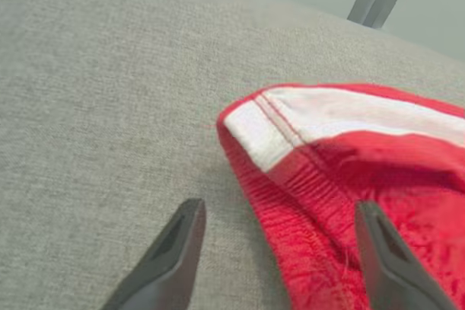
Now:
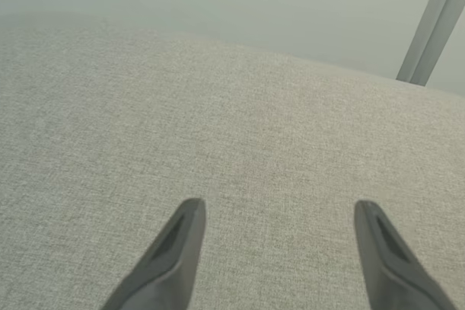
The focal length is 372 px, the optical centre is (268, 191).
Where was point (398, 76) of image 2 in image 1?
[353, 10]
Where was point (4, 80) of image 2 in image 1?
out of view
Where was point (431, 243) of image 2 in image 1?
out of view
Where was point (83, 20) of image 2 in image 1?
out of view
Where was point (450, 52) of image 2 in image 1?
out of view
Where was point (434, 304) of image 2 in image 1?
on the gripper
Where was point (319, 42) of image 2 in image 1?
out of view
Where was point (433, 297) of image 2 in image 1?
on the gripper
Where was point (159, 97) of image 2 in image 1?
out of view
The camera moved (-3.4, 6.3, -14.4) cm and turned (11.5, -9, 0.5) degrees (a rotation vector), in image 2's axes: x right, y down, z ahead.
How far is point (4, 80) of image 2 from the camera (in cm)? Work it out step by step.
Match in image 1: out of view, so can't triangulate
Depth ≈ 29.5 cm
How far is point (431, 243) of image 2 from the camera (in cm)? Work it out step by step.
Match in image 1: out of view, so can't triangulate
Depth ≈ 23.9 cm
